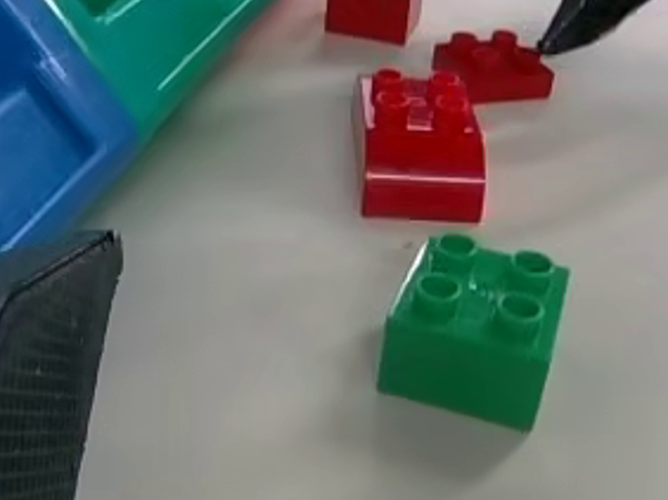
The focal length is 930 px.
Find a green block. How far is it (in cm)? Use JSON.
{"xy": [470, 335], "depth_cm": 17.9}
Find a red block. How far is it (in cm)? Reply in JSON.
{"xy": [422, 152], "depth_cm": 25.0}
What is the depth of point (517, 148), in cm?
28.9
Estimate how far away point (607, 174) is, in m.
0.279
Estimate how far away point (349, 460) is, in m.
0.176
